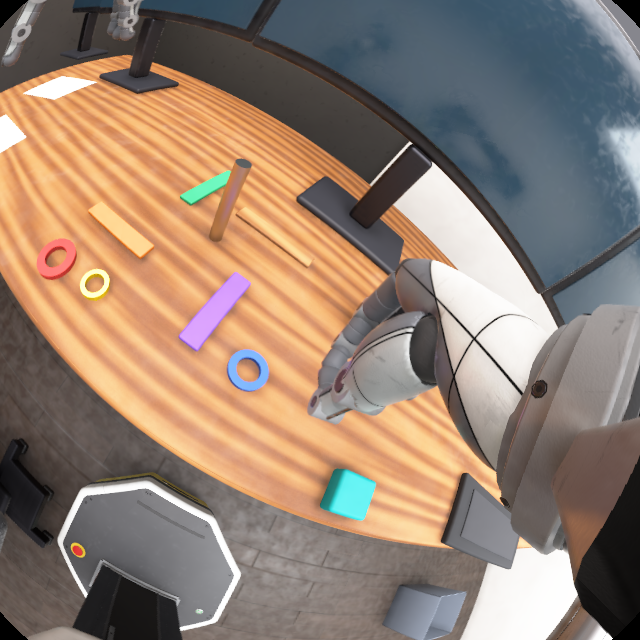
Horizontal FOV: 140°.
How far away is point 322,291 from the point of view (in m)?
0.440

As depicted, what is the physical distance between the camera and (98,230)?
265mm

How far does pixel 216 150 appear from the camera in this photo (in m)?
0.468

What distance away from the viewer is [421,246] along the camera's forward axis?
2.490 feet

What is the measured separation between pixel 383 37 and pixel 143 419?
2.204 feet

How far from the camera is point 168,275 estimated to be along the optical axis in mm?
305

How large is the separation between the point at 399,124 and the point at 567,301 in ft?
2.149

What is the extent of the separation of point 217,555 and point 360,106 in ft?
7.945

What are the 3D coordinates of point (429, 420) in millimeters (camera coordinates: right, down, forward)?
(208, 191, 442)

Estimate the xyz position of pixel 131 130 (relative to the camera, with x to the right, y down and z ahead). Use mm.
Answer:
(-421, -423, 364)

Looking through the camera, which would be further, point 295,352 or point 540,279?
point 540,279

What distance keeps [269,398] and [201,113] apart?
74.9cm

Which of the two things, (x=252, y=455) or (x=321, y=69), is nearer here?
(x=252, y=455)

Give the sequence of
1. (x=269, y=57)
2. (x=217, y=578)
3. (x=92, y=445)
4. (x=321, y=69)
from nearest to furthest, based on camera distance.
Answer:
(x=321, y=69) < (x=217, y=578) < (x=92, y=445) < (x=269, y=57)

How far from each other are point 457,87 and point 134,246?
22.75 inches

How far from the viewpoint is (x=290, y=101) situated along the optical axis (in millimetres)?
1489

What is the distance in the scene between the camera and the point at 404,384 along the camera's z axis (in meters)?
0.087

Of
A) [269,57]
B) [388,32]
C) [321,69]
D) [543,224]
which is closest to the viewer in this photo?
[388,32]

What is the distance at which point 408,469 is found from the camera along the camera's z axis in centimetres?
36.8

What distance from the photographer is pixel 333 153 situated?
5.653ft

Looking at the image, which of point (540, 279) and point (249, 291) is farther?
point (540, 279)

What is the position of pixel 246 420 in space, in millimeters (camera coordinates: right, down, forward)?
(-86, 118, 283)

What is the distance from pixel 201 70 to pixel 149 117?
2041 millimetres
